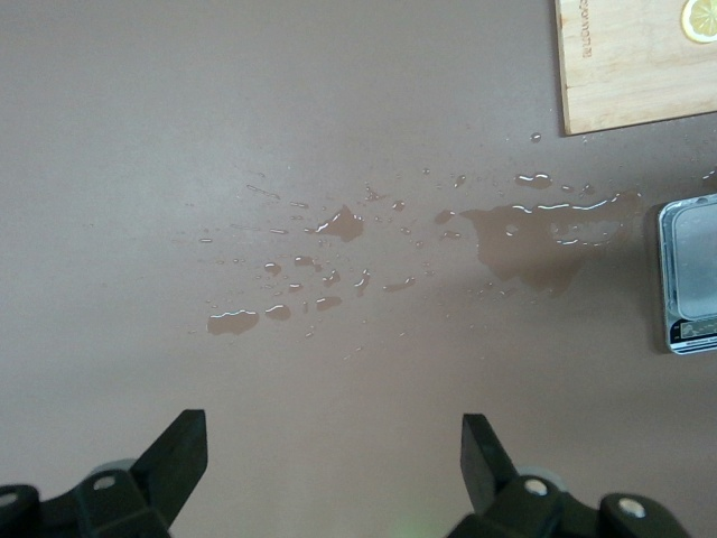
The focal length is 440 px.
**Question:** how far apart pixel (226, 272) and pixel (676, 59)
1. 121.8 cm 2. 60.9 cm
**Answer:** 2. 60.9 cm

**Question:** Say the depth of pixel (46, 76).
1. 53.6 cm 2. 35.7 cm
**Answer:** 1. 53.6 cm

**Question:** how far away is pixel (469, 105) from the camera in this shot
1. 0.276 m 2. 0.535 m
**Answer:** 2. 0.535 m

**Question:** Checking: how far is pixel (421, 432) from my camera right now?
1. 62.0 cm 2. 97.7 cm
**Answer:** 1. 62.0 cm

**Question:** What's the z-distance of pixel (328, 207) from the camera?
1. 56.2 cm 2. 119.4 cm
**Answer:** 1. 56.2 cm

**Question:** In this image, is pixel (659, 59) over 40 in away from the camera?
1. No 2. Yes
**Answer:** 1. No

